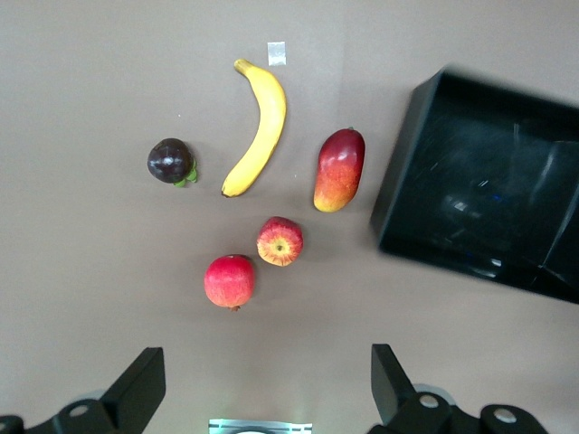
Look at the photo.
Q: If an outpainting tool extended the scene outward past the red-and-yellow mango-like fruit at (340, 158), away from the small dark purple fruit at (172, 163), which border would grow, right or left?
A: Right
Q: To shift the view from the small dark purple fruit at (172, 163) toward the banana, should the camera pan right or left?
A: Right
Q: Which is safer from a crop that removes the top part of the photo, the red-and-yellow mango-like fruit at (340, 158) or the red-yellow apple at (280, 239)?
A: The red-yellow apple
